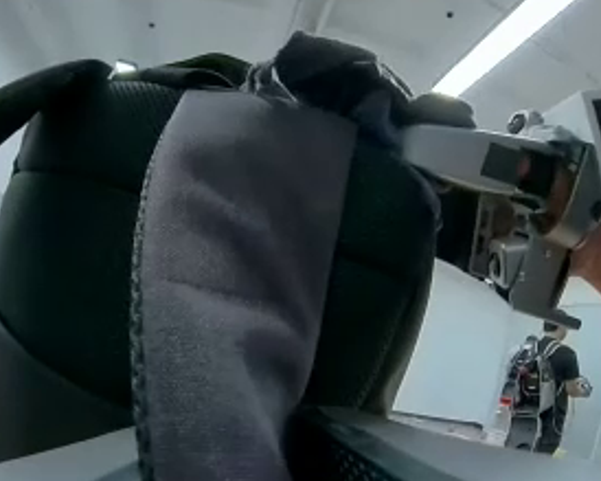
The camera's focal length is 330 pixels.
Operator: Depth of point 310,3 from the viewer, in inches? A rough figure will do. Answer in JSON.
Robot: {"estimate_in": 98}
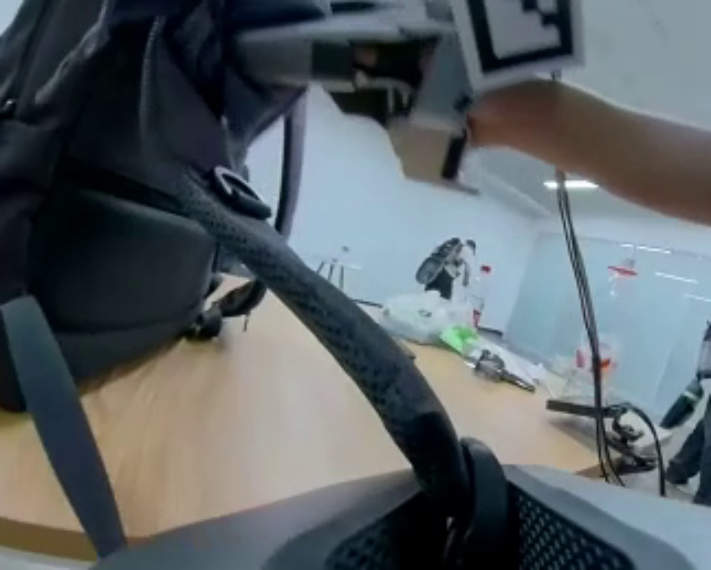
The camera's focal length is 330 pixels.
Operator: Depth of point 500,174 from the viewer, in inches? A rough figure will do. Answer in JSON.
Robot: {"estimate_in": 207}
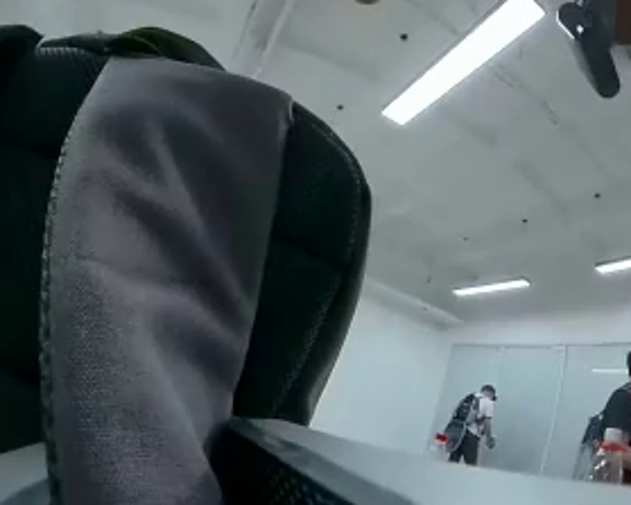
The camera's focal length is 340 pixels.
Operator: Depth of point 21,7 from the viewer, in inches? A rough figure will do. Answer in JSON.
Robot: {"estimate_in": 82}
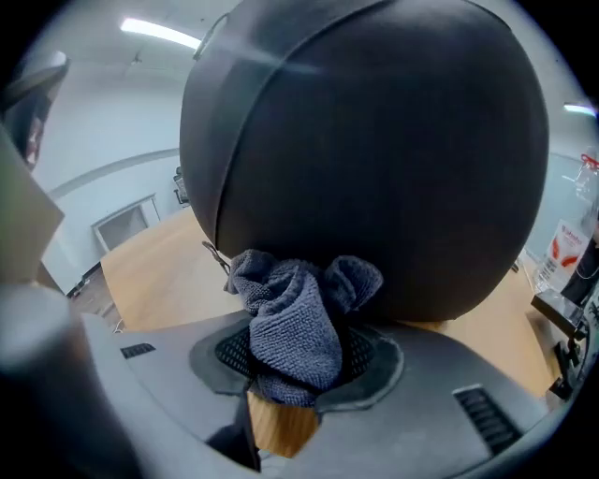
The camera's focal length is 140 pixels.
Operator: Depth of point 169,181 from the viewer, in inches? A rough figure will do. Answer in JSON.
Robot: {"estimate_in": 91}
